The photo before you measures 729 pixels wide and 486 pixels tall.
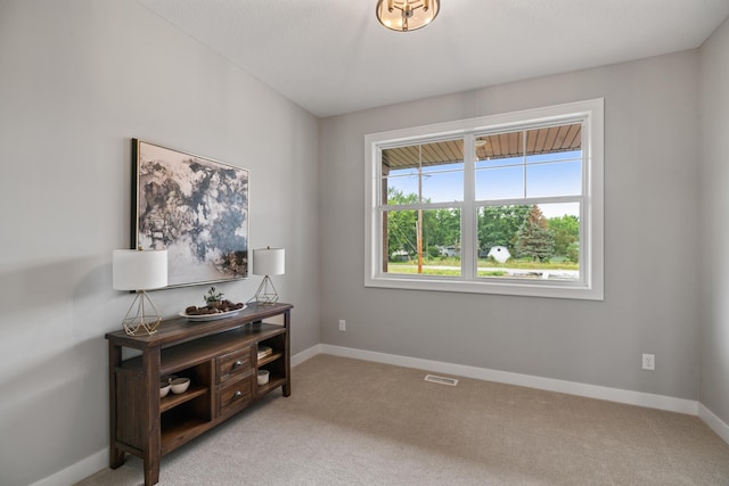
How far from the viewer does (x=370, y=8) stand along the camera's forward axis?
2088 mm

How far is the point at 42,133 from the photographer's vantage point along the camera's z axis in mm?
1648

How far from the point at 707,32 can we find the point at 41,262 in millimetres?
4382

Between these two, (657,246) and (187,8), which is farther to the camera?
(657,246)

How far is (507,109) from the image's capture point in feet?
10.1

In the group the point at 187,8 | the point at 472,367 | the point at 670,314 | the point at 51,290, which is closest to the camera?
the point at 51,290

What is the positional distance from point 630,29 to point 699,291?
199 cm

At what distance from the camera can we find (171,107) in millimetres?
2268

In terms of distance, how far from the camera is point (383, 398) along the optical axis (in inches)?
107

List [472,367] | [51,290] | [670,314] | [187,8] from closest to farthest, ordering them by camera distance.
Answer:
1. [51,290]
2. [187,8]
3. [670,314]
4. [472,367]

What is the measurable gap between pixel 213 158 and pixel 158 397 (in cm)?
171

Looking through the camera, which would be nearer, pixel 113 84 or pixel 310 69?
pixel 113 84

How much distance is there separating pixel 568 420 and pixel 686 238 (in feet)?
5.43

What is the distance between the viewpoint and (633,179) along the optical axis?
2643 millimetres

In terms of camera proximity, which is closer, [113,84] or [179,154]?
[113,84]

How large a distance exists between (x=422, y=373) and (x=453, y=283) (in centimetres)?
95

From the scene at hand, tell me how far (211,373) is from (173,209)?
1122 mm

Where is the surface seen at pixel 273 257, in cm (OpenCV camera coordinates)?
(-74, 12, 269)

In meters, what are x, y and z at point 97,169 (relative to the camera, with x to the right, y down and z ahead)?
(-1.52, -0.42, 1.86)

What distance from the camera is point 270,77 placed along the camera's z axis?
9.87 feet

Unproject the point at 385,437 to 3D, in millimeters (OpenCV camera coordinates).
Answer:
(140, 1296, 2178)

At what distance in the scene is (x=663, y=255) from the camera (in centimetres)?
257

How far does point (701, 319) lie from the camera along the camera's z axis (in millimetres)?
2447
